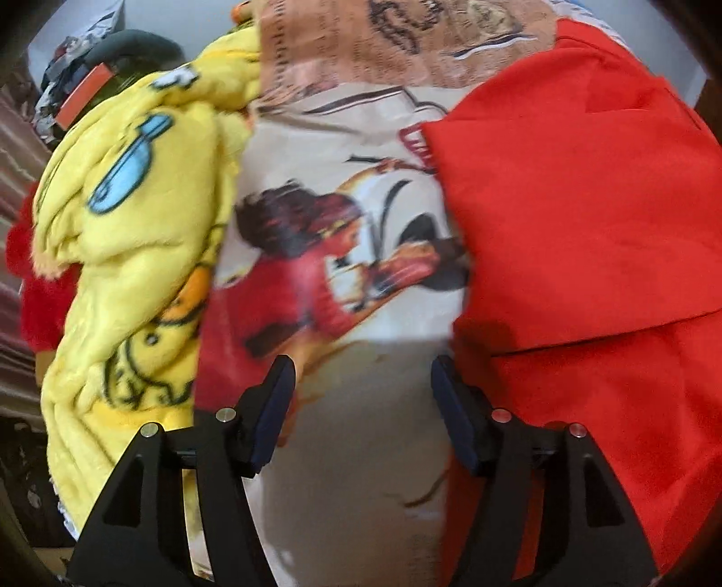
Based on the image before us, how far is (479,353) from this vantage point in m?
0.106

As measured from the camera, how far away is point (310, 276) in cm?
16.7

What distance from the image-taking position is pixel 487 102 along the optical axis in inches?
6.81

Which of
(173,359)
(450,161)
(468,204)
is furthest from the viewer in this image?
(450,161)

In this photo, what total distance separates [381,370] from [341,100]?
0.736 ft

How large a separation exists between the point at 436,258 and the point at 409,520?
131mm

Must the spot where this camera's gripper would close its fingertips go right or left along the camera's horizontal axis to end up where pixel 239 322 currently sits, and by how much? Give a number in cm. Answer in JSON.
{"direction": "left", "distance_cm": 6.4}

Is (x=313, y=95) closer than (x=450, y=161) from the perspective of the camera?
No

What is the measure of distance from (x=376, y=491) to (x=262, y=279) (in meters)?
0.126

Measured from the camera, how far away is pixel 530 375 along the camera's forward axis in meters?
0.088

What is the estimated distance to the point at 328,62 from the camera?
19.2 centimetres

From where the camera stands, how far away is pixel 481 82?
0.653 ft

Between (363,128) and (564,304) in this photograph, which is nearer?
(564,304)

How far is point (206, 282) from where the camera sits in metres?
0.124

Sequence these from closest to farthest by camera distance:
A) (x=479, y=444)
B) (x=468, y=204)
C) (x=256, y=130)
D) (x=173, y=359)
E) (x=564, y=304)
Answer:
(x=479, y=444) → (x=564, y=304) → (x=173, y=359) → (x=468, y=204) → (x=256, y=130)

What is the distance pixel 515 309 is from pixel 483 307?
0.048ft

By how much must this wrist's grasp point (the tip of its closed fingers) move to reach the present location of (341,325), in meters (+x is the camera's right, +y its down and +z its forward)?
(-0.010, -0.017, 0.021)

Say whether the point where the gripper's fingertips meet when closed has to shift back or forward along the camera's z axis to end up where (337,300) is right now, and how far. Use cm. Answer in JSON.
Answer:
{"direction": "forward", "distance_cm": 2.9}

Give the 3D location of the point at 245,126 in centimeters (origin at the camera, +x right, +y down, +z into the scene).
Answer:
(-9.6, -13.7, 18.6)

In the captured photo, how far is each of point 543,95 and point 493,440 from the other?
0.248 metres

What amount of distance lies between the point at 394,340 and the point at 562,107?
22.5cm

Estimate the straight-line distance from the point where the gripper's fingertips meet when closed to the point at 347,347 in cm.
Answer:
1.1

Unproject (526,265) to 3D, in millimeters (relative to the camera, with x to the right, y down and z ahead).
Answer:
(71, -11, 103)

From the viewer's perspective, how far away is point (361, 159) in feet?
0.630

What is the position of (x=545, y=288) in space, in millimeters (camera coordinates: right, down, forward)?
(75, -1, 95)

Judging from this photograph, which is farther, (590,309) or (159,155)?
(159,155)

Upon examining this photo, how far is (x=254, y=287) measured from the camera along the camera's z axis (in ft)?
0.487
